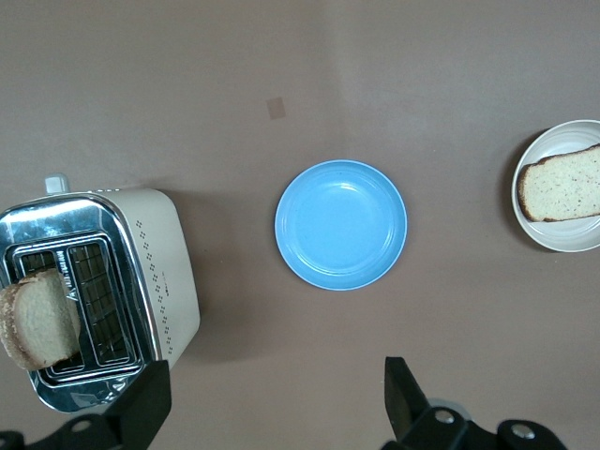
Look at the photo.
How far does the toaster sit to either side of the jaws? Measured left/right from the fingertips, the toaster sits 0.193 meters to the left.
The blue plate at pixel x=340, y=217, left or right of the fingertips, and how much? Lining my fingers up with the blue plate takes a sideways move of 0.068 meters to the right.
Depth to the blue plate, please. The z-distance from the camera to the blue plate is 0.560 meters.
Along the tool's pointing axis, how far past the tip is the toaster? For the fingertips to be even with the toaster, the arm must advance 0.226 meters.
